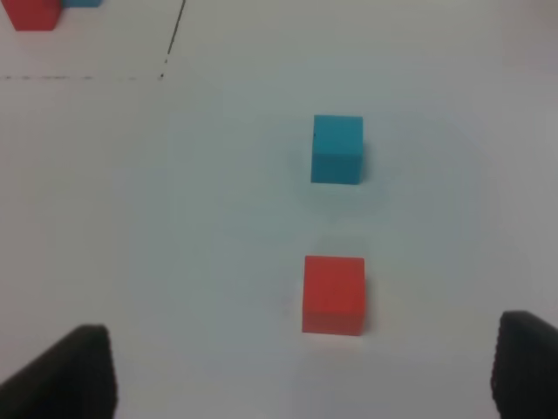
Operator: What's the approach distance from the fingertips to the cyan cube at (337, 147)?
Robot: 11.8 inches
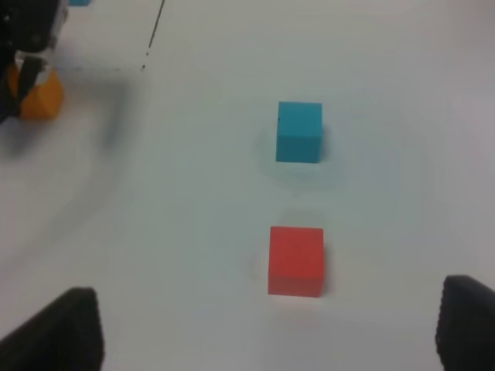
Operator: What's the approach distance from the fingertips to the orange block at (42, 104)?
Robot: 14.1 inches
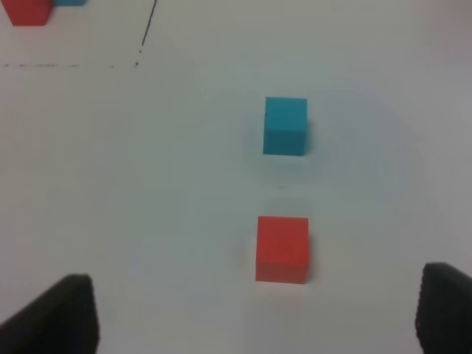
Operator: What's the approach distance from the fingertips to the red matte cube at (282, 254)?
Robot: 7.6 inches
